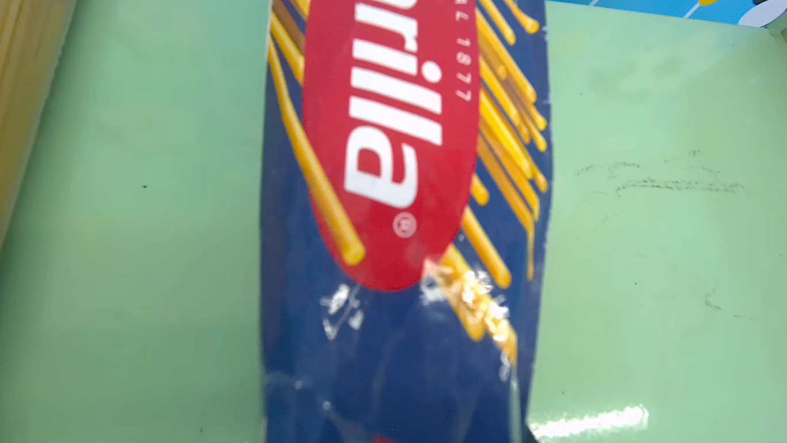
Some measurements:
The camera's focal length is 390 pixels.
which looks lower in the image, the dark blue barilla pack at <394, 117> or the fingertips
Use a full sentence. In the image, the fingertips appear lower than the dark blue barilla pack at <394, 117>.
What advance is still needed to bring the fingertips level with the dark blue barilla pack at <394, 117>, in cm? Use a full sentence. The remaining forward travel before the fingers are even with the dark blue barilla pack at <394, 117> is 0.9 cm.
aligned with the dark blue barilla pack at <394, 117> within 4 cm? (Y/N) N
